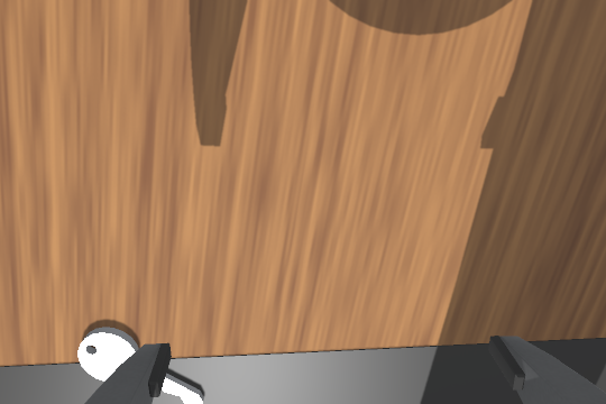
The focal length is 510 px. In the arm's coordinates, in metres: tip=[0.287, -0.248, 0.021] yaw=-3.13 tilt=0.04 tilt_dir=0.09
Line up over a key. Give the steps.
Key: pixel (119, 350)
Where the gripper would land: (320, 254)
Offset right in the image ≈ -0.071 m
Offset up in the image ≈ -0.035 m
Image right, in the arm's axes = (cos(yaw), sin(yaw)) = (cos(-3.13), sin(-3.13)) = (-1.000, -0.012)
Image up, in the arm's axes = (-sin(yaw), cos(yaw)) = (0.012, -1.000)
Move = offset right × image right + offset up × image up = -0.071 × (-1.000, -0.012) + (-0.035) × (0.012, -1.000) = (0.071, 0.036) m
New position = tip + move = (0.287, -0.248) + (0.071, 0.036) = (0.358, -0.212) m
Distance to move = √(0.071² + 0.036²) = 0.080 m
Lined up before the move (within 0.02 m)? 0.080 ≥ 0.02, so no
